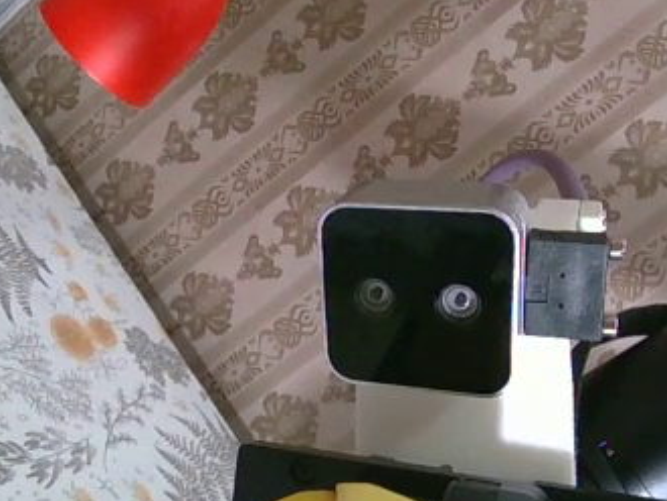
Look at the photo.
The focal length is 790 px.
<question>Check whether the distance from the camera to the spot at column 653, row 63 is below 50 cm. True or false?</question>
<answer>false</answer>
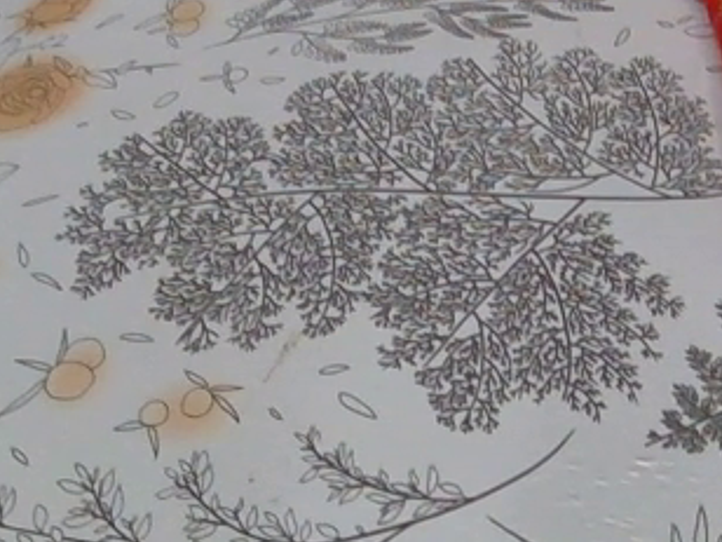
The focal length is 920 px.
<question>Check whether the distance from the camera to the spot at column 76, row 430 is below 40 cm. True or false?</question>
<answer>true</answer>
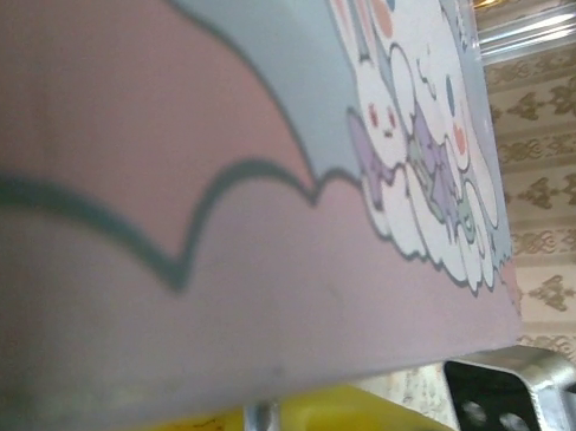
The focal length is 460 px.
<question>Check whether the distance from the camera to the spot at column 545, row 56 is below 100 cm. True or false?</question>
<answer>true</answer>
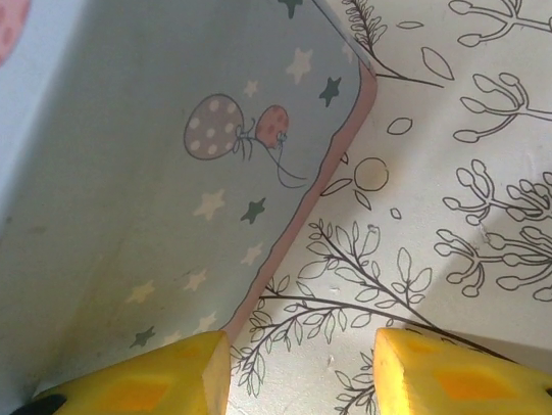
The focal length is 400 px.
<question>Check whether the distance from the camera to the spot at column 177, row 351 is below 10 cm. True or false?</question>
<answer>true</answer>
